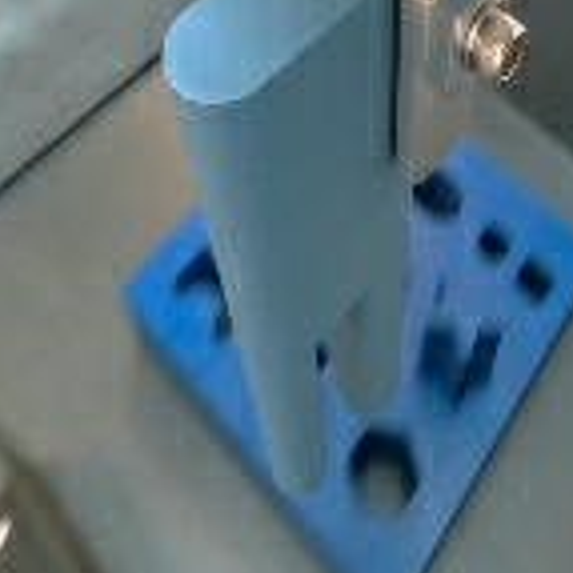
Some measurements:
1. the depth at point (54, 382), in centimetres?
Roughly 46.1 cm from the viewpoint.
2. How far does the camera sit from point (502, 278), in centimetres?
About 40.2 cm.
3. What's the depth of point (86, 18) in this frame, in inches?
Depth: 21.3 in.
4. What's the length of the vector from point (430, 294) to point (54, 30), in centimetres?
They're about 35.5 cm apart.
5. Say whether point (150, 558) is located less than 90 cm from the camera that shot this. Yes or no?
yes
